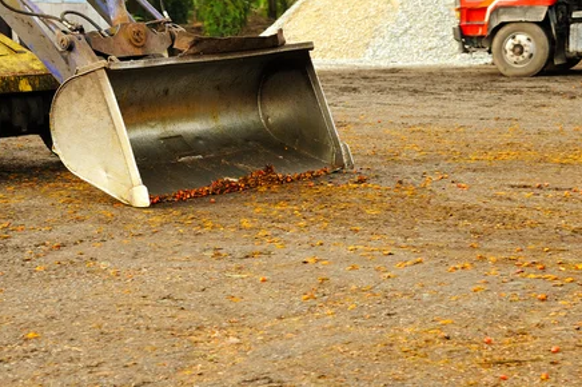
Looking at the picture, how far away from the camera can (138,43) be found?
302 inches

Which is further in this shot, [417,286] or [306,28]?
[306,28]

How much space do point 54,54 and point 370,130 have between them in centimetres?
481

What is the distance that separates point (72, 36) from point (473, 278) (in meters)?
3.53

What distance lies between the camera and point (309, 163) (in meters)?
8.36

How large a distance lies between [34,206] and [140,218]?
3.15 feet

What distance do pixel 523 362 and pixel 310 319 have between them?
0.98 meters

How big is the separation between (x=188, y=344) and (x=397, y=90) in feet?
42.3

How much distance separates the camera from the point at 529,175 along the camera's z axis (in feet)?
27.8

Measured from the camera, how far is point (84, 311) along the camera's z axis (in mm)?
4887

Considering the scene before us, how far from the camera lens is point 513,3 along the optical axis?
58.0 ft

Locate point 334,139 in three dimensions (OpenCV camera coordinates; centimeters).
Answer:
(32, -40, 841)

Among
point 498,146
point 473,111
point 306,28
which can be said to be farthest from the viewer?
point 306,28

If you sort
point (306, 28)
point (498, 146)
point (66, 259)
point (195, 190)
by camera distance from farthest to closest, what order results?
point (306, 28), point (498, 146), point (195, 190), point (66, 259)

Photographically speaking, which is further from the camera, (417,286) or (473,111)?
(473,111)

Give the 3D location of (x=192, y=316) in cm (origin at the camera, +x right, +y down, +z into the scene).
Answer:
(-42, 53, 480)

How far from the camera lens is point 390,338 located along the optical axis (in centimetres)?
445

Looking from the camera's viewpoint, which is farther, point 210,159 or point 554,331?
point 210,159

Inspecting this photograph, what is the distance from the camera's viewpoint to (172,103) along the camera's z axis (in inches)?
315

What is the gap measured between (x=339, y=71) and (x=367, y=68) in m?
0.94

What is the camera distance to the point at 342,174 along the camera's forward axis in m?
8.45

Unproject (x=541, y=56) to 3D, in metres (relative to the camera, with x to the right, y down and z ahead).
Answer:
(3.95, -2.16, 17.88)

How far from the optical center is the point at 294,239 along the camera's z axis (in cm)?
628
